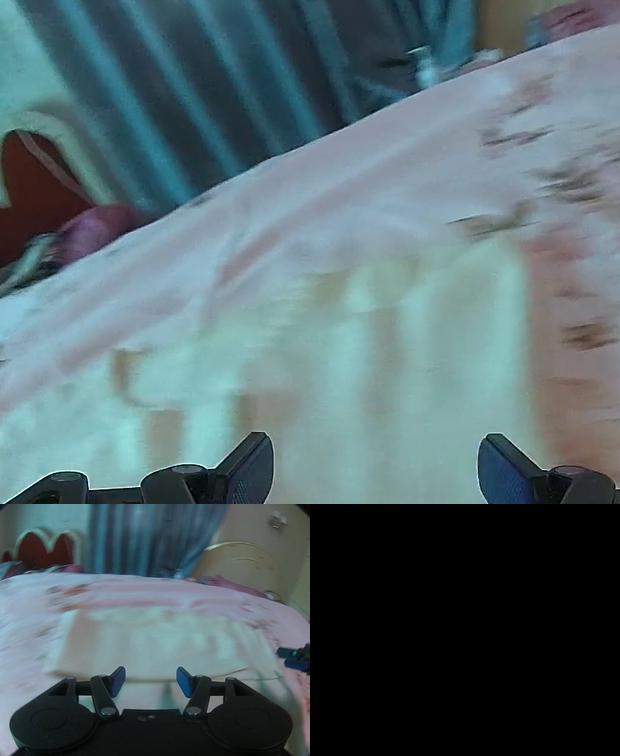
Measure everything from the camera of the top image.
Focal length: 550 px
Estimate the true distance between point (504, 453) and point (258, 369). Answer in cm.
21 centimeters
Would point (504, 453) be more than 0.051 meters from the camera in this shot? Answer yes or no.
yes
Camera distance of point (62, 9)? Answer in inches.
56 inches
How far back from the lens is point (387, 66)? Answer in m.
1.49 meters
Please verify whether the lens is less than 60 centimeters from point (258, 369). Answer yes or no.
yes
